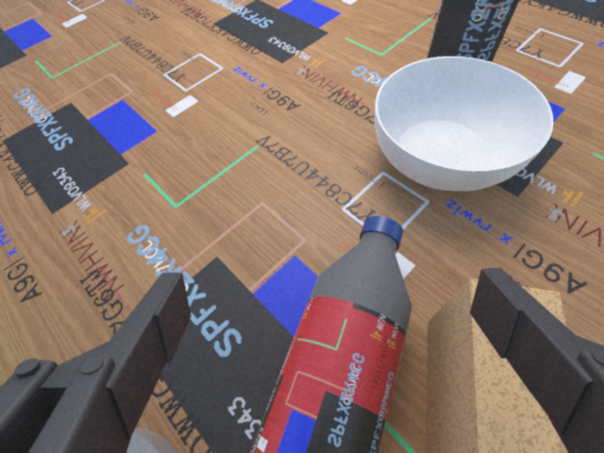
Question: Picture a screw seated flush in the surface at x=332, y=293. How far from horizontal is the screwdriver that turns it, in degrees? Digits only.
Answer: 60

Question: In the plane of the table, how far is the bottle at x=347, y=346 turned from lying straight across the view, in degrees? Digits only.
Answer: 68

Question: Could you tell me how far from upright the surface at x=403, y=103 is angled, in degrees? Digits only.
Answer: 33

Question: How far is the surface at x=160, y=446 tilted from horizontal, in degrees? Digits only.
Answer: 89

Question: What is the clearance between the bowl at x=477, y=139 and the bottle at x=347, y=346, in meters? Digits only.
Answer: 0.051

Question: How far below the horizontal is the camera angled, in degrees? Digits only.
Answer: 59

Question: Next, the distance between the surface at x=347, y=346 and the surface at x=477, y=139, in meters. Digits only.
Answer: 0.255

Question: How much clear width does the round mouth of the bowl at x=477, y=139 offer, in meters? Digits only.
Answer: 0.135

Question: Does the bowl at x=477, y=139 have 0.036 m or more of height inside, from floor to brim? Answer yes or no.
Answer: Yes.

